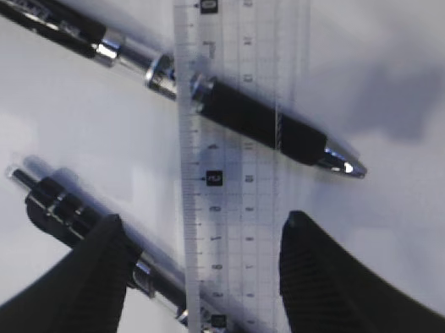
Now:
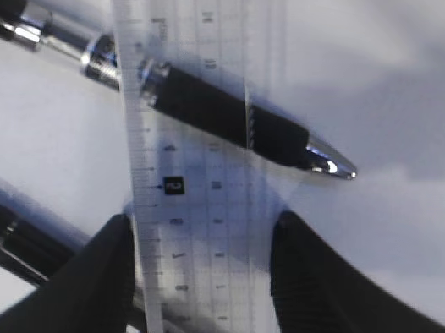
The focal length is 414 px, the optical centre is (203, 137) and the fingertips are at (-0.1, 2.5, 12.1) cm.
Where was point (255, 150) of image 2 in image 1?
[282, 150]
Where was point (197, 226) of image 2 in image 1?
[232, 213]
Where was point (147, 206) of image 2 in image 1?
[192, 195]
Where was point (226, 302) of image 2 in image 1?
[253, 281]
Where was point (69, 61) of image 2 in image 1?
[136, 75]
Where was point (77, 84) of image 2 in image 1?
[139, 94]
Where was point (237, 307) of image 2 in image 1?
[263, 286]
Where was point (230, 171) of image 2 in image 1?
[261, 167]
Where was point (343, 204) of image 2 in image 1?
[355, 199]
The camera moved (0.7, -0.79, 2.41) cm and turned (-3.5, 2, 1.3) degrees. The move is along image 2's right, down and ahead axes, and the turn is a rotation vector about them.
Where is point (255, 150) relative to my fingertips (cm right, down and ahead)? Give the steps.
In image 1: (282, 150)
Lens distortion: small
With the camera's turn undone = (282, 150) rotated by (3.5, -2, -1.3) degrees = (267, 123)
Disparity in y = 123 − 150 = -27 px
Pixels from centre = 123 − 137 = -14 px
Depth = (focal length × move down − pixels from centre × move ahead) / disparity = (414 × (-0.79) − (-14) × 2.41) / (-27) = (-327.06 − (-33.74)) / (-27) = -293.32 / (-27) = 10.9 cm
Right of the camera = (x − centre x) × depth / focal length = (255 − 203) × 10.9 / 414 = 1.4 cm
Down from the camera = (y − centre y) × depth / focal length = (150 − 137) × 10.9 / 414 = 0.3 cm
From the fingertips = (right, down, depth) − fingertips = (1.4, 0.3, 10.9) − (-0.1, 2.5, 12.1) = (1.5, -2.2, -1.2) cm
Between the fingers? no
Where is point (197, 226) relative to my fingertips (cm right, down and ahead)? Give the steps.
In image 1: (232, 213)
Lens distortion: small
With the camera's turn undone = (232, 213) rotated by (3.5, -2, -1.3) degrees = (219, 186)
Disparity in y = 186 − 226 = -40 px
Pixels from centre = 186 − 137 = 49 px
Depth = (focal length × move down − pixels from centre × move ahead) / disparity = (414 × (-0.79) − 49 × 2.41) / (-40) = (-327.06 − 118.09) / (-40) = -445.15 / (-40) = 11.1 cm
Right of the camera = (x − centre x) × depth / focal length = (197 − 203) × 11.1 / 414 = -0.2 cm
Down from the camera = (y − centre y) × depth / focal length = (226 − 137) × 11.1 / 414 = 2.4 cm
From the fingertips = (right, down, depth) − fingertips = (-0.2, 2.4, 11.1) − (-0.1, 2.5, 12.1) = (-0.1, -0.1, -1.0) cm
Between the fingers? yes
